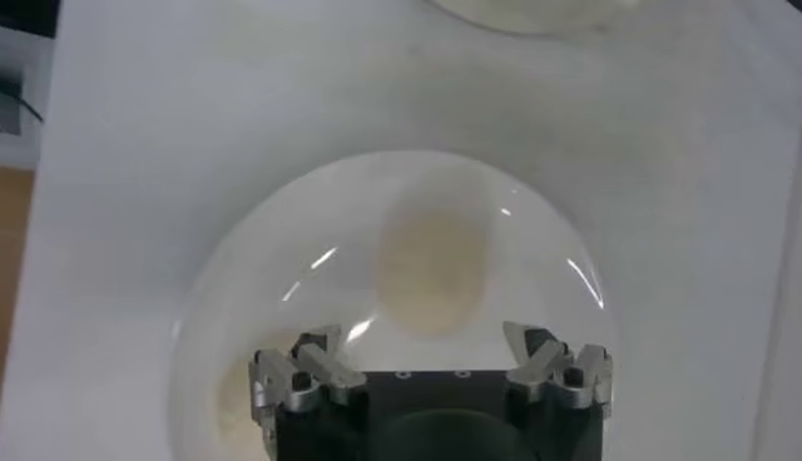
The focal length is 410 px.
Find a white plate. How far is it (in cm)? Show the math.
Location: (394, 219)
Edge pixels: (177, 346), (572, 230)
Apparent size = sqrt((572 - 177)^2 + (346 - 230)^2) = 412 px
Physical size ≈ 28.3 cm
Distance = focal length * physical size / apparent size = 410 * 28.3 / 412 = 28.2 cm
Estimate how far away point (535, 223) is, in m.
0.305
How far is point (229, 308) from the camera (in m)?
0.262
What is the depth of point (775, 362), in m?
0.370
